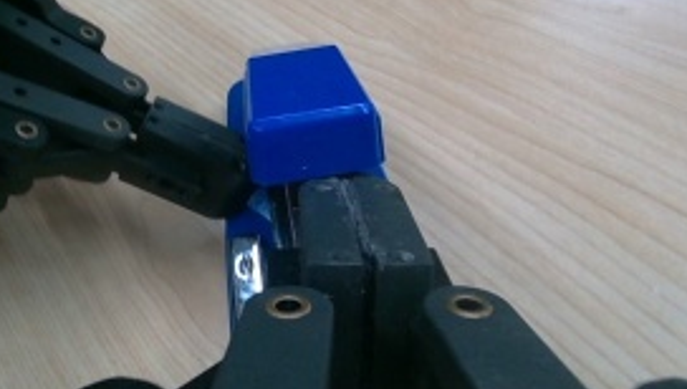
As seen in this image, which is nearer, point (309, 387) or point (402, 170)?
point (309, 387)

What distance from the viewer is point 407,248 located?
0.082 meters

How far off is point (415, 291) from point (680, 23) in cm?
23.4

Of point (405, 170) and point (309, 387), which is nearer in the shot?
point (309, 387)

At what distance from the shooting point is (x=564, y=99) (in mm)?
219

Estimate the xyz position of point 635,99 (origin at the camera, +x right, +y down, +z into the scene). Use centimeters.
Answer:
(11.1, -3.6, 21.7)

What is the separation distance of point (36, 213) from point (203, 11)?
0.137m

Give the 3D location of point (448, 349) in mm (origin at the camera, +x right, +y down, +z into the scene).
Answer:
(12, 19, 67)

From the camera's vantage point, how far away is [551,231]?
0.180 m

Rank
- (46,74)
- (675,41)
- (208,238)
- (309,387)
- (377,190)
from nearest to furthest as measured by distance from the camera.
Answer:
(309,387) < (377,190) < (46,74) < (208,238) < (675,41)

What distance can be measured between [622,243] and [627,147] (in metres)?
0.044

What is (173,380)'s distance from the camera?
0.496 ft

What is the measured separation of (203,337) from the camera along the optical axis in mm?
160

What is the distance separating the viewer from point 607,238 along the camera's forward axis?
0.580ft

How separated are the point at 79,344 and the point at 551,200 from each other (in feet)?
0.516

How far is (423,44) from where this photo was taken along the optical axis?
0.248 metres

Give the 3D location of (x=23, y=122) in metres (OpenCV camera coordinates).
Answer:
(-0.079, -0.018, 0.129)

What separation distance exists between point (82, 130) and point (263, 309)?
0.308 ft

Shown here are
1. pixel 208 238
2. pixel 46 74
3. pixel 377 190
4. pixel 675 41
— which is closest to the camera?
pixel 377 190

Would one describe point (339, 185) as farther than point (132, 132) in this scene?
No

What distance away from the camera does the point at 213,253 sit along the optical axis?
0.179 meters

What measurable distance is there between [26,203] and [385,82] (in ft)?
0.491

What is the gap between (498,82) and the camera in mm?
228
